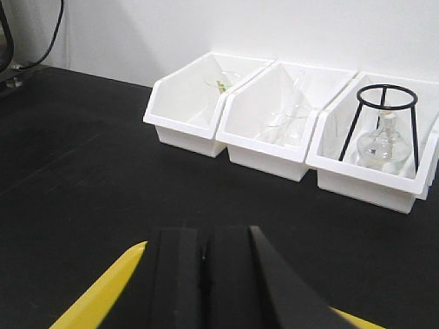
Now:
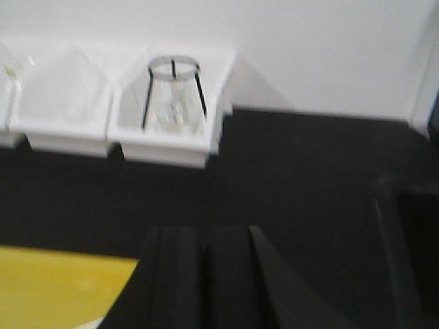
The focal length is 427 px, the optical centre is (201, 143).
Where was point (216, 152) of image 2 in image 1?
[425, 196]
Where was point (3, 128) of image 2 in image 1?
[209, 137]
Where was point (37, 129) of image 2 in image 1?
[239, 143]
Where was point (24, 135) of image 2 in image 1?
[226, 146]
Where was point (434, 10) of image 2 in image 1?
out of view
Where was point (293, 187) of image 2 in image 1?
out of view
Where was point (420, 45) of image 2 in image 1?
out of view
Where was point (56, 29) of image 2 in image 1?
[265, 47]
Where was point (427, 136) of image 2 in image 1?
out of view
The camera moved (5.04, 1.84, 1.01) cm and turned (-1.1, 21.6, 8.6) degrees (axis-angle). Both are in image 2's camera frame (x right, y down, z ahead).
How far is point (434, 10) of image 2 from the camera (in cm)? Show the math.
In image 1: out of view, so can't triangulate
Depth by eye ~ 65.6 cm
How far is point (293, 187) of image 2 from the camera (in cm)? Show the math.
In image 1: out of view, so can't triangulate
Depth by eye ~ 60.7 cm
